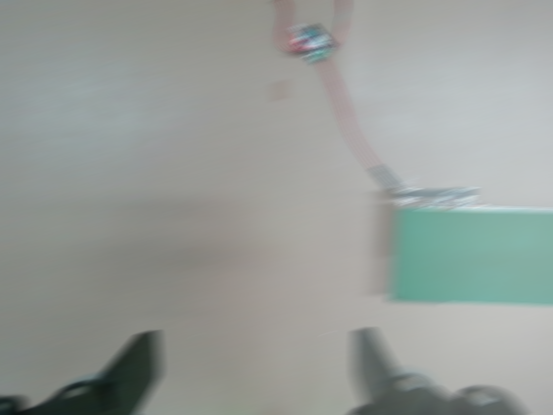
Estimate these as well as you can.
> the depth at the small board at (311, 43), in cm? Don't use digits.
Fifty-two centimetres
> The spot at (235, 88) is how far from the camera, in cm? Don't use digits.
Fifty-five centimetres
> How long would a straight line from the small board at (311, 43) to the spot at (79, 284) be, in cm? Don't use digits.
Sixty centimetres
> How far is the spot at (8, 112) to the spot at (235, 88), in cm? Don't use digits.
Forty centimetres
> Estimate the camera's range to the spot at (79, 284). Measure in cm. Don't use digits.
Sixty-four centimetres
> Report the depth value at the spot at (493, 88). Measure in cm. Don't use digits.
Fifty-two centimetres
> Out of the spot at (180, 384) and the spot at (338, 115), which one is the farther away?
The spot at (180, 384)
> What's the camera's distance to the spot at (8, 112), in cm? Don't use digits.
Fifty-eight centimetres
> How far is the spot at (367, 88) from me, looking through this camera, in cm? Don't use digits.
Fifty-three centimetres
